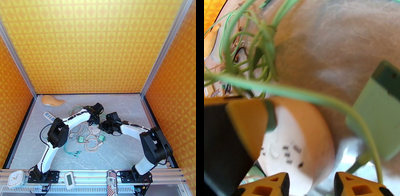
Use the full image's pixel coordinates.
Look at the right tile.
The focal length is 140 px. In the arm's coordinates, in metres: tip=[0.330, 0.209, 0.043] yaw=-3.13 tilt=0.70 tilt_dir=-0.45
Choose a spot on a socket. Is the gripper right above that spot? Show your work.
Socket: at (297, 141)
Going straight down, the gripper lands at: (319, 167)
Gap right in the picture ≈ -0.018 m
Gap up in the picture ≈ 0.020 m
Picture right, in the arm's axes = (cos(yaw), sin(yaw)) = (cos(-3.13), sin(-3.13)) = (-1.000, -0.012)
Picture up, in the arm's axes = (-sin(yaw), cos(yaw)) = (0.012, -1.000)
Move = gap right × picture right + gap up × picture up = -0.018 × (-1.000, -0.012) + 0.020 × (0.012, -1.000) = (0.018, -0.020) m
Goal = tip + move = (0.330, 0.209) + (0.018, -0.020) = (0.348, 0.189) m
Distance to move = √(0.018² + (-0.020)²) = 0.027 m
Lined up (within 0.02 m)? 0.027 ≥ 0.02, so no
